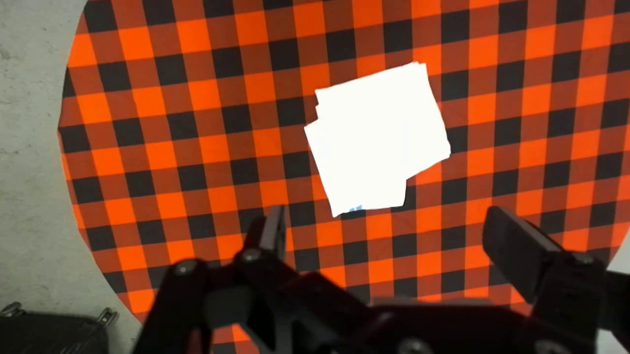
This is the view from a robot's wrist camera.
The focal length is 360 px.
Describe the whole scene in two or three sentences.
A round surface with an orange and black checked pattern fills most of the view, with a loose pile of flat white pieces on it. Dark gripper fingers reach in from the bottom, and a grey floor with part of a black object shows at the left.
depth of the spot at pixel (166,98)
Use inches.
That's 21 in.
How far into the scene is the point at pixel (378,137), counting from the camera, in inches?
Estimated at 22 in.
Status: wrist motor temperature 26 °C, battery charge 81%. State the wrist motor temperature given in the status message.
26 °C
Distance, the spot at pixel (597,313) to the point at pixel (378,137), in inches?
It comes to 19 in.
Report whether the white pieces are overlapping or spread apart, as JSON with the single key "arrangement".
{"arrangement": "overlapping"}
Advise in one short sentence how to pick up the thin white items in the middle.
Pinch them gently by an edge and lift slowly so the loose layers don't slide apart.
